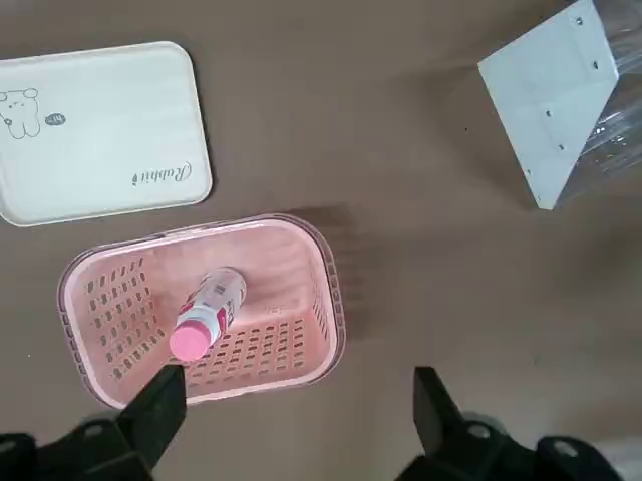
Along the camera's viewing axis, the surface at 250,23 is five hundred thirty millimetres out.
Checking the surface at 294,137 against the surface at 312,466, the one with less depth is the surface at 294,137.
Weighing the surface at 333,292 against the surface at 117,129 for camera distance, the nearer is the surface at 333,292.
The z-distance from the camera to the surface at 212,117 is five hundred fifty millimetres.
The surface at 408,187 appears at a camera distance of five hundred eighty-three millimetres.
